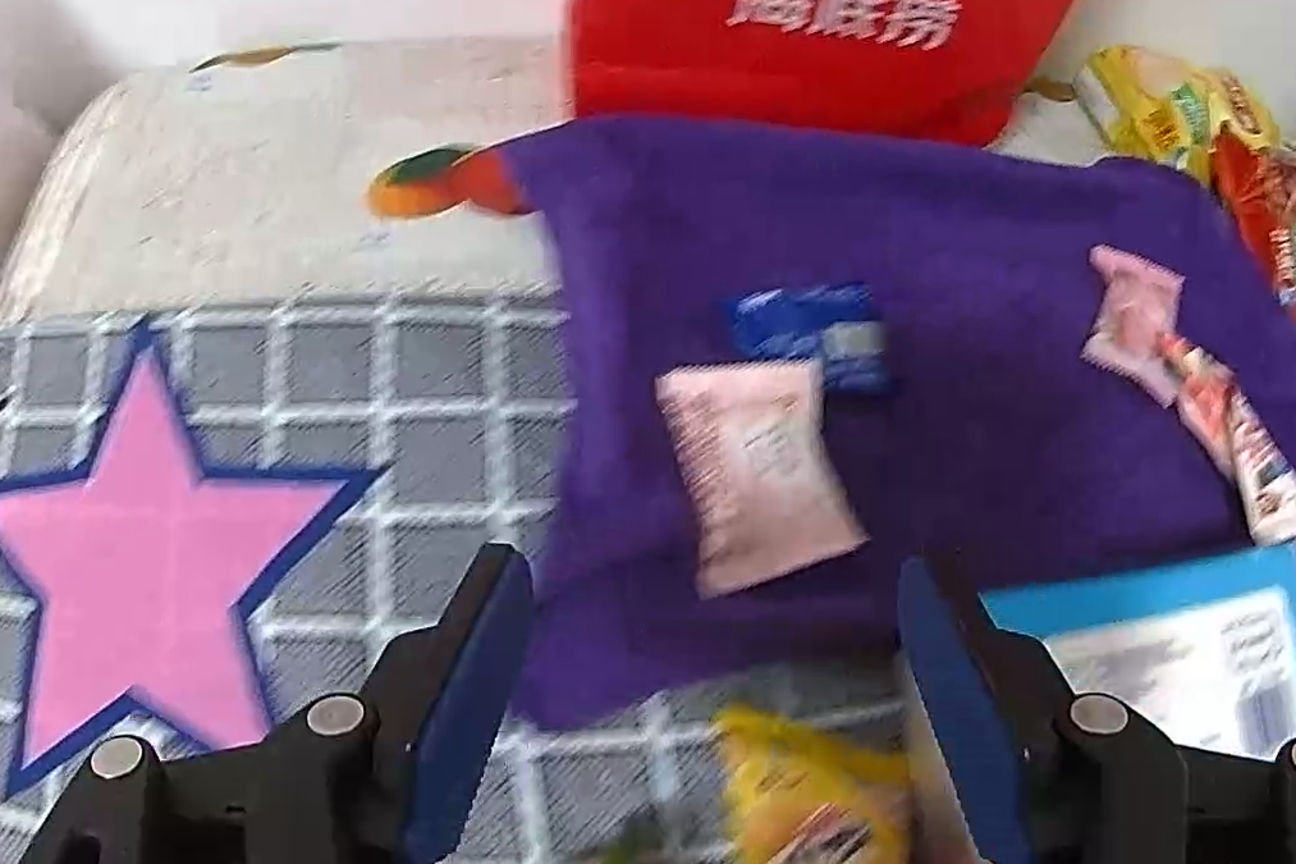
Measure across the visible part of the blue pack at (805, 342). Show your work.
Real size: about 5.8 cm
Edges: (737, 347), (884, 338)
Size in pixels = sqrt((884 - 737)^2 + (347 - 338)^2) = 147 px
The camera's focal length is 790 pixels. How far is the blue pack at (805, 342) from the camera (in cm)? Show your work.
Distance from the camera = focal length * real size / size in pixels = 790 * 5.8 / 147 = 31.2 cm
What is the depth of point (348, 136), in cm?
34.0
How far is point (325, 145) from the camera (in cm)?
33.4
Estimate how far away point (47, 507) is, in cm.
21.2
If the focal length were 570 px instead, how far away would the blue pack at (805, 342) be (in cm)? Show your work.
Distance from the camera = focal length * real size / size in pixels = 570 * 5.8 / 147 = 22.5 cm
